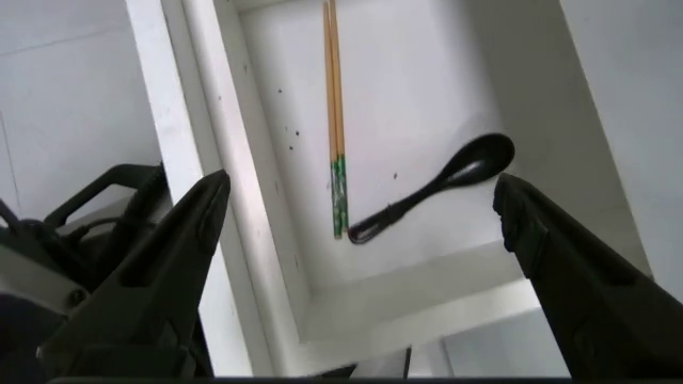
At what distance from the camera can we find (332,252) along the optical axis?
0.342 m

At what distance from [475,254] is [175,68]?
26.6cm

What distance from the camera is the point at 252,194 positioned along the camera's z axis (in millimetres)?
196

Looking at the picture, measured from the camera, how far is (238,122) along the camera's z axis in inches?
7.83

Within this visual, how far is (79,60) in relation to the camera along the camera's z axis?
0.781 meters

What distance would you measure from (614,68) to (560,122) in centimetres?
21.0

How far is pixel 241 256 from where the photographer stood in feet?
0.610

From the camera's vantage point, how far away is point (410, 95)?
0.346 meters

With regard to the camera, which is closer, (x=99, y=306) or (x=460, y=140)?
(x=99, y=306)

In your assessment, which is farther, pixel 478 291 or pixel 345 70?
pixel 345 70

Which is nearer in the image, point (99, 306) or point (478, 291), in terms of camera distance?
point (99, 306)

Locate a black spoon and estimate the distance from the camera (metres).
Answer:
(438, 187), 0.336 metres

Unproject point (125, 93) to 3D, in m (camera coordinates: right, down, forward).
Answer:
(-0.468, -0.221, 0.769)

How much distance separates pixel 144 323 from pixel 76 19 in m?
1.004

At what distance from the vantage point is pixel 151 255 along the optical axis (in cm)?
8.5

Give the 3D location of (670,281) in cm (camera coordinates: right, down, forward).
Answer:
(15.2, 4.0, 15.5)

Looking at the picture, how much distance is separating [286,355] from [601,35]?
0.223 metres

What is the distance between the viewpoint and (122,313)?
0.069m
